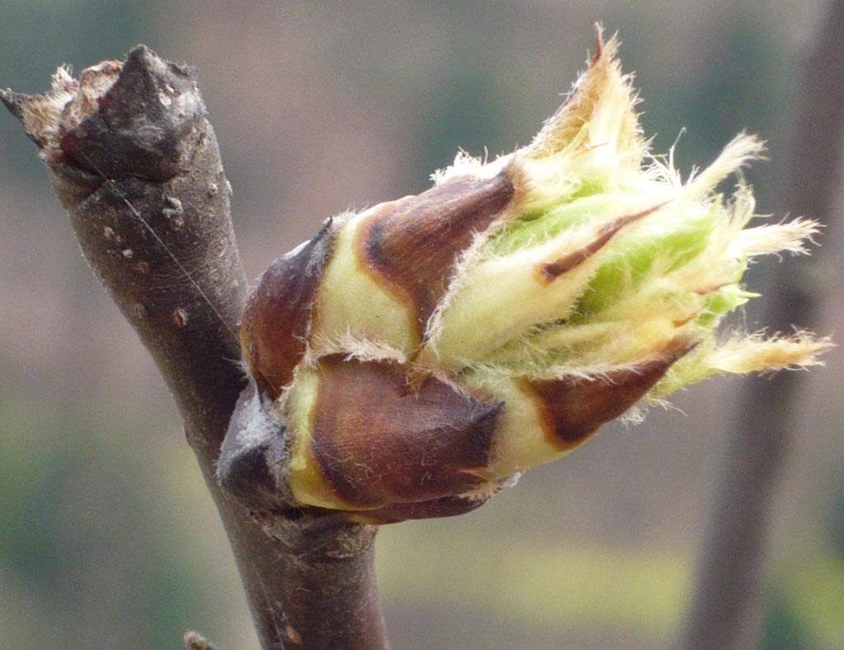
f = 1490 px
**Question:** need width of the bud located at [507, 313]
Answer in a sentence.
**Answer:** For the bud located at [507, 313], the width is 9 mm.

